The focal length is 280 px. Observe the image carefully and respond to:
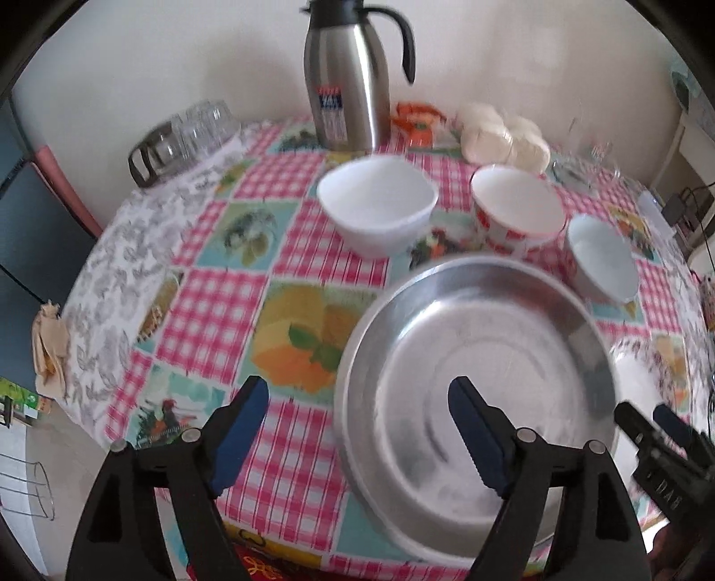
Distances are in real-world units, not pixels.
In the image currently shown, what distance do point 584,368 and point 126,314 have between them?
525 millimetres

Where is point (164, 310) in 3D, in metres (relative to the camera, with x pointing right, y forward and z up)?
(-0.237, 0.279, -0.004)

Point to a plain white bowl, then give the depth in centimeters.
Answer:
(378,206), 31.3 centimeters

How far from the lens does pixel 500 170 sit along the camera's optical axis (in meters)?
0.255

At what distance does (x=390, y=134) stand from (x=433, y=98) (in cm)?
17.4

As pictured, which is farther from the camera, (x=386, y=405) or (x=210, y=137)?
(x=210, y=137)

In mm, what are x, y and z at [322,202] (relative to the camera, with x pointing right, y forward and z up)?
(-31, 243, 98)

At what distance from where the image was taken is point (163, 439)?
0.656 feet

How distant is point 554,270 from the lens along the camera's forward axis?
255 millimetres

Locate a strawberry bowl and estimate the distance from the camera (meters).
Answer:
(514, 210), 0.276 meters

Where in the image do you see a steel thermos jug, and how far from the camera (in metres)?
(346, 75), 0.273 metres

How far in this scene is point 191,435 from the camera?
6.7 cm

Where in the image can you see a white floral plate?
(643, 371)

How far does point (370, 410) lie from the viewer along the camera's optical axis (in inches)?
6.63

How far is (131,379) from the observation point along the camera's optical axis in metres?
0.239

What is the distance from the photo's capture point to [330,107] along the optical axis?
0.317 metres

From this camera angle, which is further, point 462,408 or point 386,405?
point 386,405

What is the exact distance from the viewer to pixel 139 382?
0.237 metres

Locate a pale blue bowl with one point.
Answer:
[603, 259]

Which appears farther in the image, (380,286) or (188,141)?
(188,141)

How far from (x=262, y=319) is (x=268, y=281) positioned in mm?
44

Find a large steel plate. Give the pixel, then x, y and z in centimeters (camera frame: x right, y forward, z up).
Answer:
[478,366], at (9.3, 19.1, -4.5)

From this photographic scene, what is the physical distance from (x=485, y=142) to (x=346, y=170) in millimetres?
214
